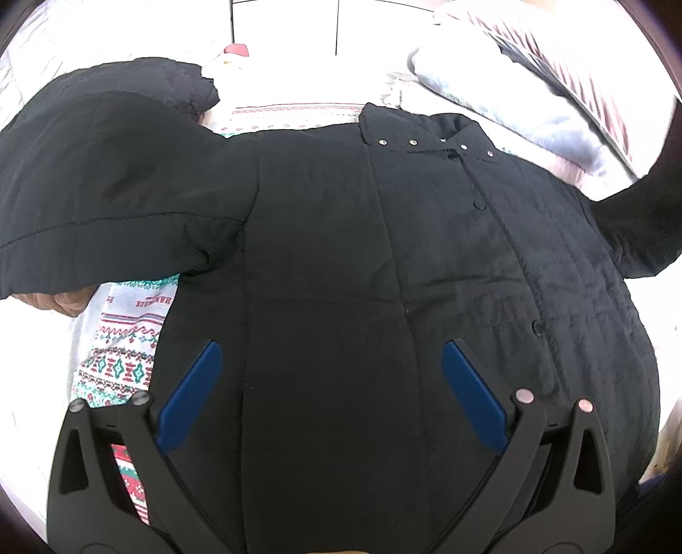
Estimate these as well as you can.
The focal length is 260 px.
the large black quilted jacket at (362, 255) → the patterned bedspread at (124, 341) length: 21 centimeters.
the spot at pixel (325, 131) → the spot at pixel (272, 216) length: 19 centimeters.
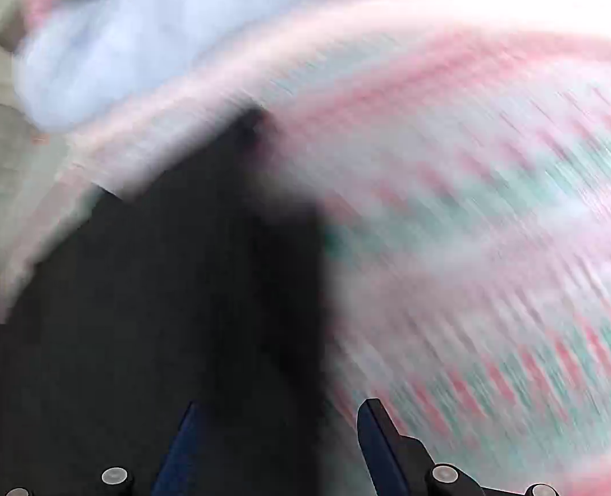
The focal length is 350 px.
the blanket at (537, 286) → the spot at pixel (509, 196) length: 6 centimeters.
the spot at pixel (578, 367) → the spot at pixel (180, 298) length: 24 centimeters.
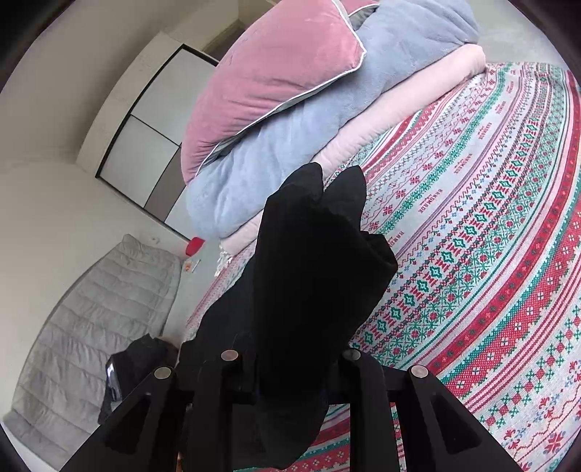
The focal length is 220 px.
the spot at pixel (304, 62) → the spot at pixel (308, 160) length: 20 centimeters.
the spot at pixel (431, 257) → the spot at pixel (328, 336) length: 16 centimeters.
